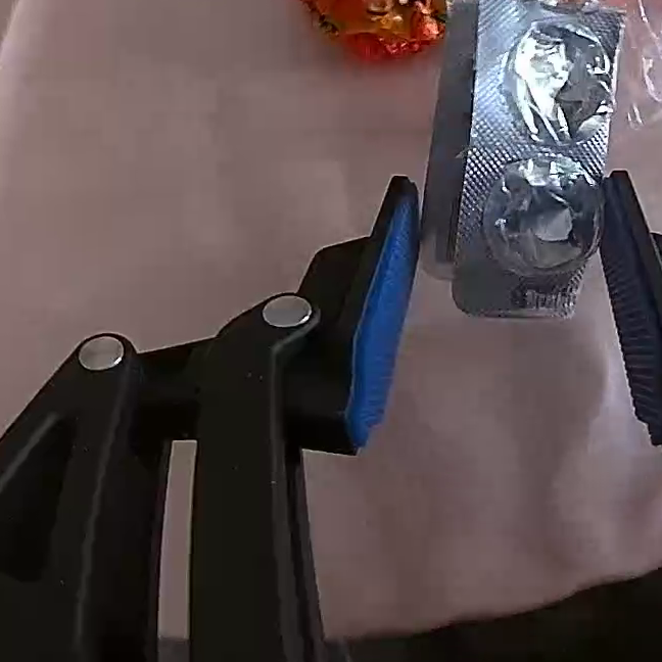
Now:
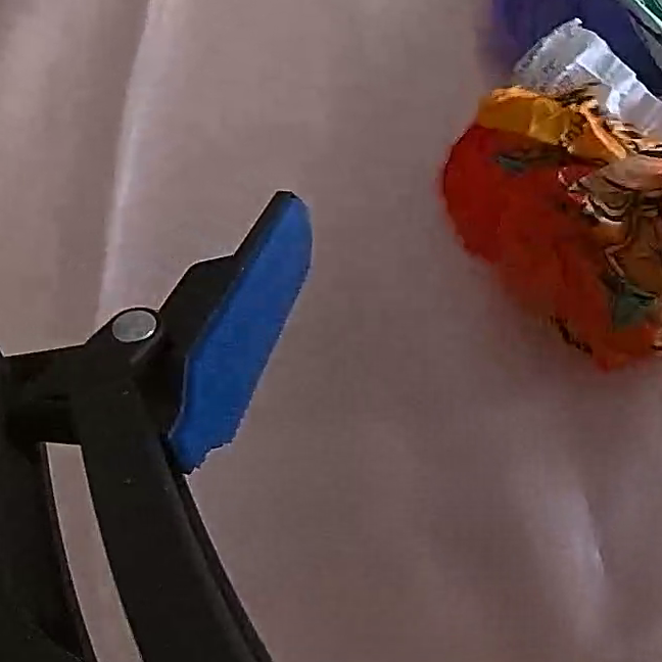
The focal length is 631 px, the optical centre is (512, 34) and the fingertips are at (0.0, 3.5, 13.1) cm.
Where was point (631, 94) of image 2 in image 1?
out of view
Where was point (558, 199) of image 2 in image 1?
out of view
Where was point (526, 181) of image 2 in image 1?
out of view
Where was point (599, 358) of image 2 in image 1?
[346, 37]
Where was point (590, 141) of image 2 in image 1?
out of view
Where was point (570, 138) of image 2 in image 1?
out of view
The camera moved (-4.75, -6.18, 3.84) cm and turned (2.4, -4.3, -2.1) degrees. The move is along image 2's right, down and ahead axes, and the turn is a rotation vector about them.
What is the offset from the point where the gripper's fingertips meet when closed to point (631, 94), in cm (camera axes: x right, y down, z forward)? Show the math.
In image 1: out of view, so can't triangulate
Estimated depth ≈ 14.8 cm
Right of the camera = (x − centre x) × depth / focal length = (631 − 512) × 14.8 / 631 = 2.8 cm
Down from the camera = (y − centre y) × depth / focal length = (94 − 34) × 14.8 / 631 = 1.4 cm
From the fingertips = (right, down, depth) − fingertips = (2.8, 1.4, 14.8) − (0.0, 3.5, 13.1) = (2.8, -2.1, 1.7) cm
Between the fingers? no
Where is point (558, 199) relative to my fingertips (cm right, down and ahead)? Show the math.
In image 1: out of view, so can't triangulate
Estimated depth ≈ 11.8 cm
Right of the camera = (x − centre x) × depth / focal length = (558 − 512) × 11.8 / 631 = 0.9 cm
Down from the camera = (y − centre y) × depth / focal length = (199 − 34) × 11.8 / 631 = 3.1 cm
From the fingertips = (right, down, depth) − fingertips = (0.9, 3.1, 11.8) − (0.0, 3.5, 13.1) = (0.9, -0.4, -1.3) cm
Between the fingers? yes
